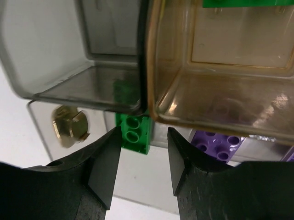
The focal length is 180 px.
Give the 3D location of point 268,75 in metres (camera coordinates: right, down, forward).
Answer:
(0.077, -0.022, 0.117)

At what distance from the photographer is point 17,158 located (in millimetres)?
287

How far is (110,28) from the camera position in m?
0.14

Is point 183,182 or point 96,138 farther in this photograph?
point 96,138

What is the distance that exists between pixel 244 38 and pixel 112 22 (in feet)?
0.30

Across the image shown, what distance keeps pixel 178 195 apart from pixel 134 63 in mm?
100

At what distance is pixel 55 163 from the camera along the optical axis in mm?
74

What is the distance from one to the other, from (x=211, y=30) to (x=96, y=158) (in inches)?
4.03

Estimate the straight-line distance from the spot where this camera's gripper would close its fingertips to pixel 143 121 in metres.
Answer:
0.008

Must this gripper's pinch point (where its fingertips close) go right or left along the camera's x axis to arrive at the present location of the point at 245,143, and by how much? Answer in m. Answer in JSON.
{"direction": "right", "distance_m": 0.083}

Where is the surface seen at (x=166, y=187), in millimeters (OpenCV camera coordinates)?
(17, 90, 205)

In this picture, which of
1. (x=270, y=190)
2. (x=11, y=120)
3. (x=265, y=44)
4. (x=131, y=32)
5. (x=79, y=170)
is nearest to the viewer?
(x=270, y=190)

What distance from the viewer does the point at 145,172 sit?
0.663 ft

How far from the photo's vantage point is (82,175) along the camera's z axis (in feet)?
0.23

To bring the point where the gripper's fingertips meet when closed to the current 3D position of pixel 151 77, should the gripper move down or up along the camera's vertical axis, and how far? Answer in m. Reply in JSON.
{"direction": "up", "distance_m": 0.032}

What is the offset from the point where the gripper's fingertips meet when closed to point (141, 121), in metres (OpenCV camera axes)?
(-0.002, -0.009, 0.001)

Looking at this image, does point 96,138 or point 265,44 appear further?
point 96,138

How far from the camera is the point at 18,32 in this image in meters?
0.16

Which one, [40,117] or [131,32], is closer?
[131,32]

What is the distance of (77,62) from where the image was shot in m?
0.14

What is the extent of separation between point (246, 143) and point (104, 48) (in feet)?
0.45

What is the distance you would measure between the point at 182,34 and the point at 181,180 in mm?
90

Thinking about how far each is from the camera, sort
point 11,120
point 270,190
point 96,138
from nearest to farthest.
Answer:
1. point 270,190
2. point 96,138
3. point 11,120

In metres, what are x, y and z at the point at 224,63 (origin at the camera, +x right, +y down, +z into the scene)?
(0.049, -0.030, 0.122)

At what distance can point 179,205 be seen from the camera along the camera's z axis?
0.09m

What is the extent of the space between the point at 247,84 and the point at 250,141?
0.176 feet

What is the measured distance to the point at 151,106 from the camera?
0.267ft
